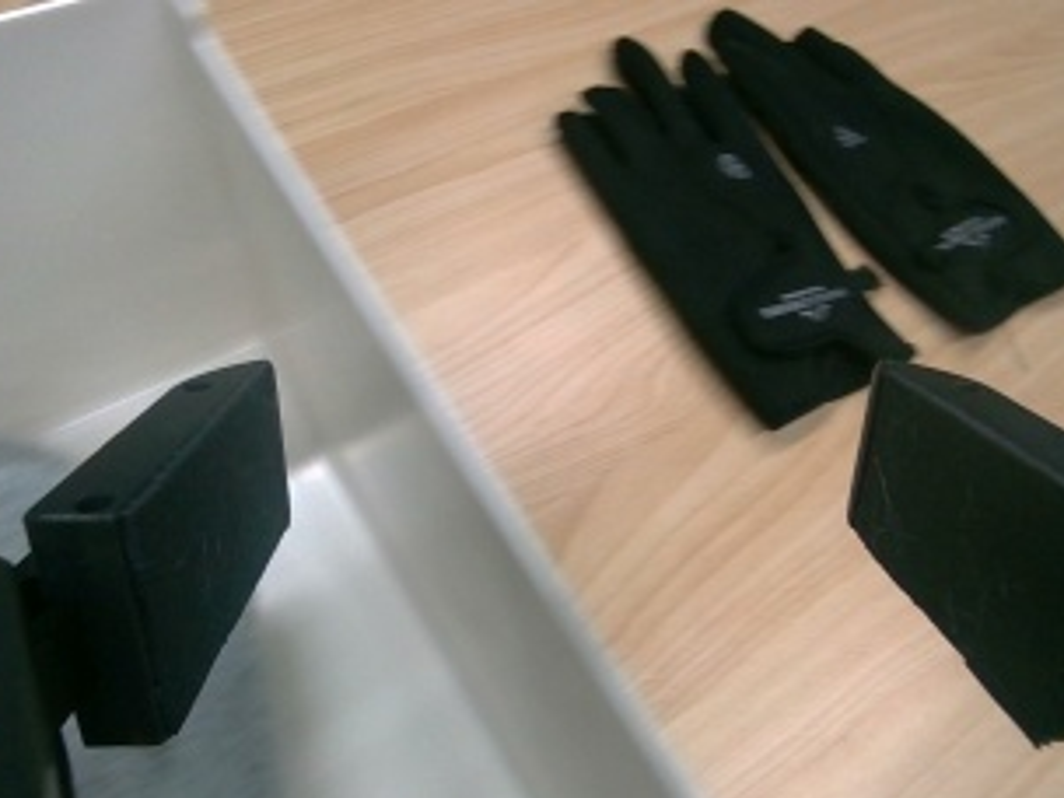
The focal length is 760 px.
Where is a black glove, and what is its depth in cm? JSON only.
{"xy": [754, 285], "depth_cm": 32.1}
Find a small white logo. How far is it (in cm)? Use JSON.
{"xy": [971, 236], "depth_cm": 36.0}
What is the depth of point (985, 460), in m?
0.079
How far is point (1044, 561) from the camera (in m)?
0.072
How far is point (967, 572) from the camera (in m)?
0.083
